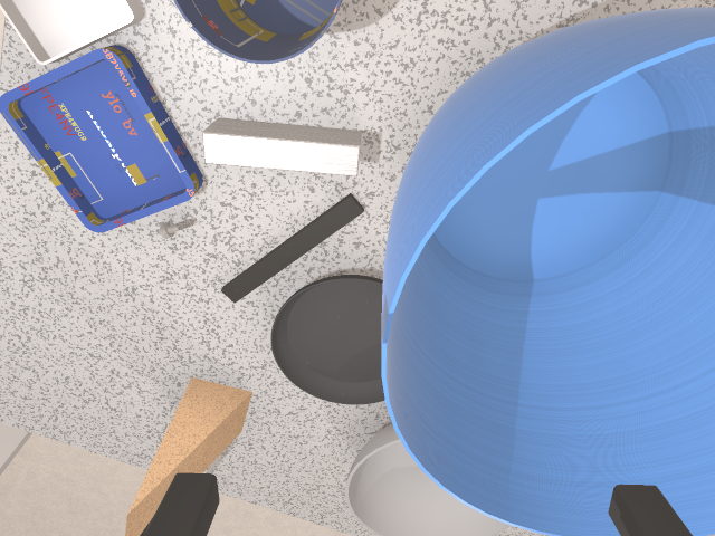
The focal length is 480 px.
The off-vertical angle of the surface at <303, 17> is 90 deg.
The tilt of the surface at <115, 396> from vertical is 90 deg.
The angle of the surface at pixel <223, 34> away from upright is 2 deg.
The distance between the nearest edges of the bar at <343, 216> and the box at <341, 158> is 2.7 cm.
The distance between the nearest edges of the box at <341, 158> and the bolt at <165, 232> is 6.4 cm.
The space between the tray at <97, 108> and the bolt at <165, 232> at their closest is 1.4 cm.
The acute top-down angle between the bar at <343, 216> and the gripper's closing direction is 38 deg.
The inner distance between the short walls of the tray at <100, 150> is 9.7 cm.
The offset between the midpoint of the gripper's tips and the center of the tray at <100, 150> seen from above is 20.2 cm.
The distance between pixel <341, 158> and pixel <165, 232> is 16.0 cm.
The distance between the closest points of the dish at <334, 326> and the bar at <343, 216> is 2.1 cm.
